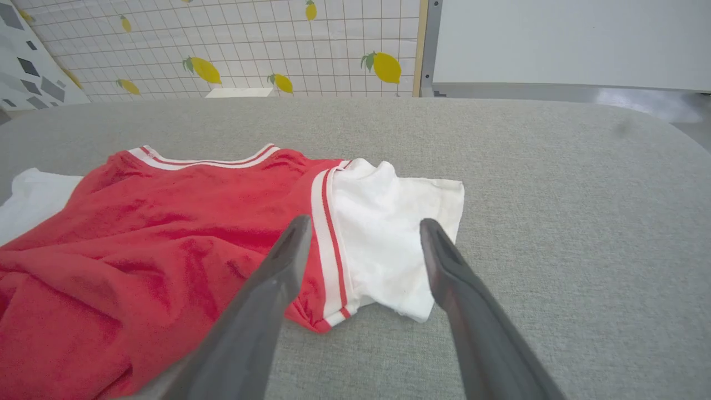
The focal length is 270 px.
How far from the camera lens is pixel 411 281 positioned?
0.174 metres

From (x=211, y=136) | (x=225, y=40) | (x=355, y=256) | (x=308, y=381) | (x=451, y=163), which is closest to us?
(x=308, y=381)

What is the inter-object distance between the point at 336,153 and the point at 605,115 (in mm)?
331

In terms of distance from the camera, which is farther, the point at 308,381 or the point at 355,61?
the point at 355,61

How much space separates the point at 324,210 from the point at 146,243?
0.395ft

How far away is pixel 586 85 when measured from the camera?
0.955 m

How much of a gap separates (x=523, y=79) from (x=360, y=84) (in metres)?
0.596

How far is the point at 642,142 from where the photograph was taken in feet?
0.929

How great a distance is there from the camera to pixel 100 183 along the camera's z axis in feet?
0.765

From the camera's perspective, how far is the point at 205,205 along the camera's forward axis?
20.8 centimetres

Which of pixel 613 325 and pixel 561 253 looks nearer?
pixel 613 325

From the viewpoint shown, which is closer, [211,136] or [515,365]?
[515,365]

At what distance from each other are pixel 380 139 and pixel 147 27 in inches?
37.44

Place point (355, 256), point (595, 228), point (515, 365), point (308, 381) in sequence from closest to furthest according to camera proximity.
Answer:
point (515, 365), point (308, 381), point (355, 256), point (595, 228)

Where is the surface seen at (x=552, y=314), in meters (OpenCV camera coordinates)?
(0.118, 0.071, 0.163)

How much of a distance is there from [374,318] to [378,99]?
0.962ft

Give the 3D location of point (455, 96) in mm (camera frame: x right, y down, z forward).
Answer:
(378, -390, 1048)

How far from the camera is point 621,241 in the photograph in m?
0.196

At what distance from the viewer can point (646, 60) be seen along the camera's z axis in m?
0.865

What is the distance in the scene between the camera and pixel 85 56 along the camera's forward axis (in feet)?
2.917

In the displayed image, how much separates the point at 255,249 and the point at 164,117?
0.969ft

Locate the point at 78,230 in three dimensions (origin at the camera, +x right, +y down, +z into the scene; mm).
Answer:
(-211, 24, 197)

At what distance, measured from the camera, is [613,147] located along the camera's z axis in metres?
0.276
